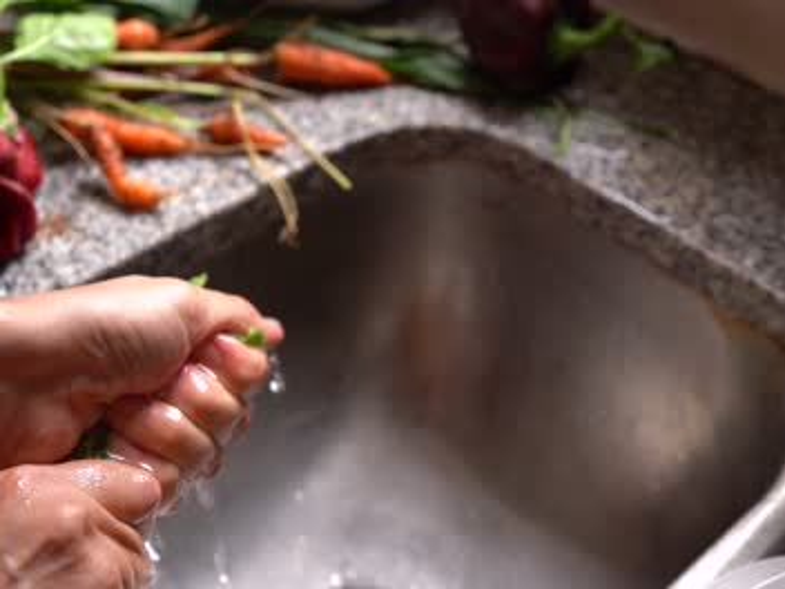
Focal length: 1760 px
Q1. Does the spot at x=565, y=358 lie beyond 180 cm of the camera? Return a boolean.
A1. false

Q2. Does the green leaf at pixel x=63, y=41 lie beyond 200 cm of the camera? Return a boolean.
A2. false

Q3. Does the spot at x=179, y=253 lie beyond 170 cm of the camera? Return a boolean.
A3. false

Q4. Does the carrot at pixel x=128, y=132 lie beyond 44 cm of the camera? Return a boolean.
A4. true

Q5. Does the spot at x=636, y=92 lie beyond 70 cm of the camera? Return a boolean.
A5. true

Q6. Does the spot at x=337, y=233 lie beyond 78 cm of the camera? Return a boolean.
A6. true

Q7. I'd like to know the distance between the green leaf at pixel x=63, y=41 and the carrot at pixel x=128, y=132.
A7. The direct distance between the green leaf at pixel x=63, y=41 and the carrot at pixel x=128, y=132 works out to 6.0 cm.

